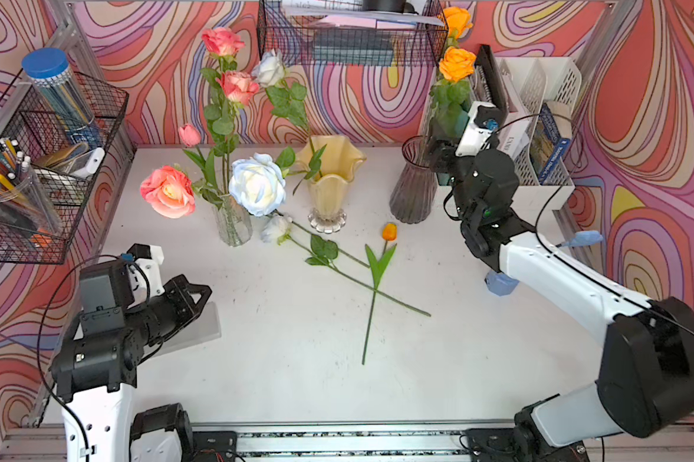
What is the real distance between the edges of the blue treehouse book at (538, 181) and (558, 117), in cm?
16.1
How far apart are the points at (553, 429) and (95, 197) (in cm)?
106.6
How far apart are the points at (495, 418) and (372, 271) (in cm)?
36.0
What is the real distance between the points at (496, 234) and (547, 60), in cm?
65.2
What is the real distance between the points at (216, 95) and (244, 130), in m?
0.383
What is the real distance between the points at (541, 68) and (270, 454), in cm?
101.4
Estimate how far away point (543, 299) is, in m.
0.558
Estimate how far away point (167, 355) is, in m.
0.870
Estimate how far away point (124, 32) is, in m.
0.998
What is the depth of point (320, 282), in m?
0.987
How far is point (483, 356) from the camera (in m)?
0.858
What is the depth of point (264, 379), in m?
0.836
